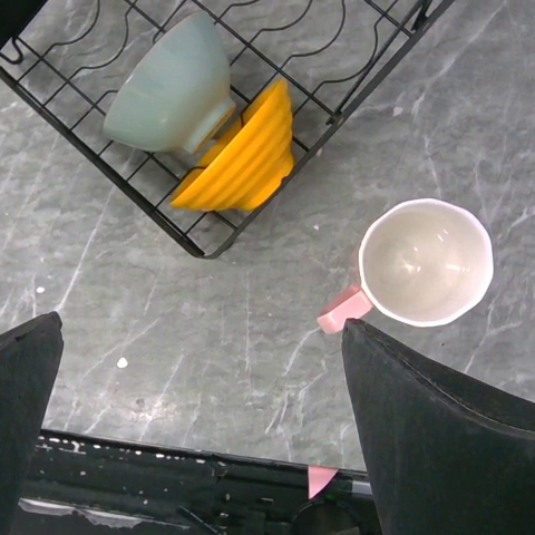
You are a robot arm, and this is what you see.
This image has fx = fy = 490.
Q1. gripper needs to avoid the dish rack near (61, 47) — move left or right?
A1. right

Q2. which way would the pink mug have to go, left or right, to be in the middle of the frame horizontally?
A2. left

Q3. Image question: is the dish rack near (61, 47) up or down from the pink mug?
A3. up

